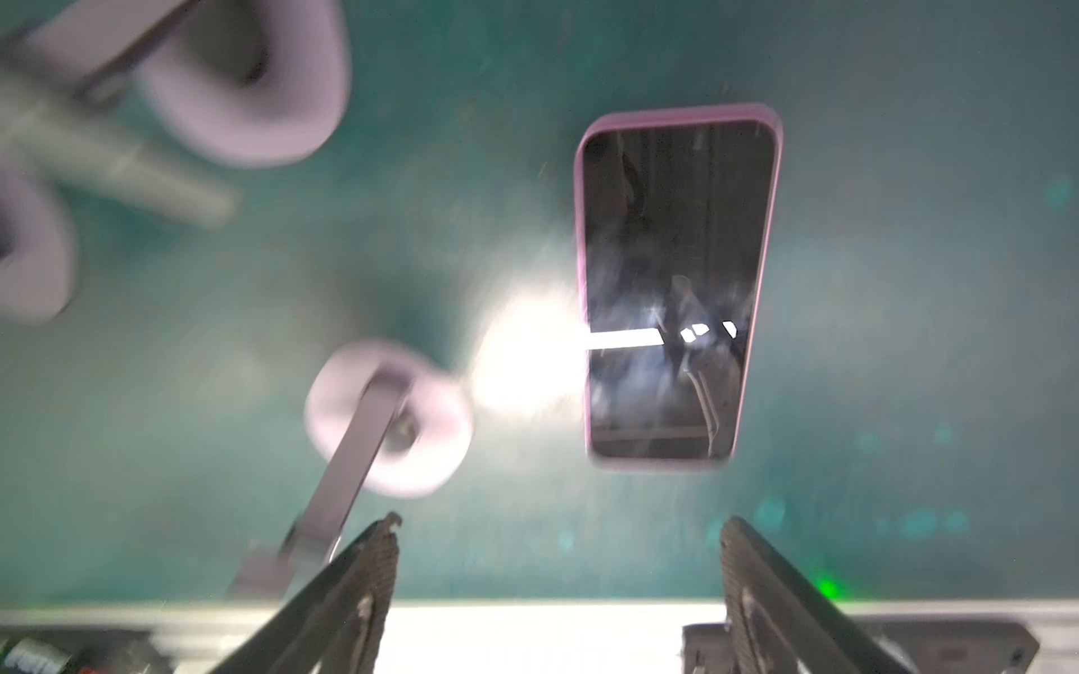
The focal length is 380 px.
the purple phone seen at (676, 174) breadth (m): 0.074
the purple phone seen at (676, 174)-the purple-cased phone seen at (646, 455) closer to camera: purple phone
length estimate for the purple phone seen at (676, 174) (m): 0.151
